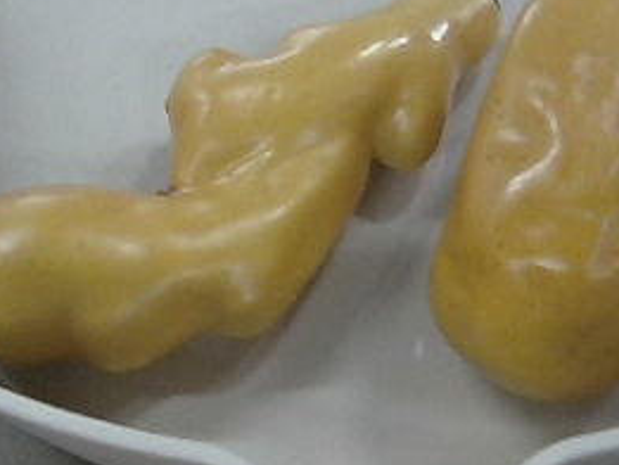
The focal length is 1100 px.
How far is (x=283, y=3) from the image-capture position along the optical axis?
0.919 ft

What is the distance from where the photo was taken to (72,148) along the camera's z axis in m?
0.259

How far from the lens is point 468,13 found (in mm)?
240

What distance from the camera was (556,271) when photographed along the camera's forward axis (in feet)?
0.632

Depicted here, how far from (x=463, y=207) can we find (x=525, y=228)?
1.3 cm

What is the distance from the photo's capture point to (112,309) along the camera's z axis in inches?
8.27

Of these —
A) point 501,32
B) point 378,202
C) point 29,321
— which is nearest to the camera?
point 29,321

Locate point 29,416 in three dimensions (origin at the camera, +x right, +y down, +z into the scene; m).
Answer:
(-0.045, 0.030, 0.176)

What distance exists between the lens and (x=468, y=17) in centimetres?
24.0

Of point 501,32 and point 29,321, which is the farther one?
point 501,32

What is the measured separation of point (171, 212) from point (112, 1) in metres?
0.088

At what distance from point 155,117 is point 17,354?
2.85 inches

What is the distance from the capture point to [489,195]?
199mm

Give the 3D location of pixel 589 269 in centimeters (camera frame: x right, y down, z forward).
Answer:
(4.9, 0.6, 19.1)

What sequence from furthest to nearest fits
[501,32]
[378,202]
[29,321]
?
[501,32]
[378,202]
[29,321]

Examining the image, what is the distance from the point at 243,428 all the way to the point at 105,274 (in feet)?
0.142

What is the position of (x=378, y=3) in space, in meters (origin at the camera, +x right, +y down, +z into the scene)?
(0.017, -0.057, 0.279)

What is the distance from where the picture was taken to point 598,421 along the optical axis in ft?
0.727

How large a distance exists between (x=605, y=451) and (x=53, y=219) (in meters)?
0.109

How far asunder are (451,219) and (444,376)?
0.125ft

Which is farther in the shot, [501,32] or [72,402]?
[501,32]

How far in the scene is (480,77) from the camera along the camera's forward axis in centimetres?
24.8
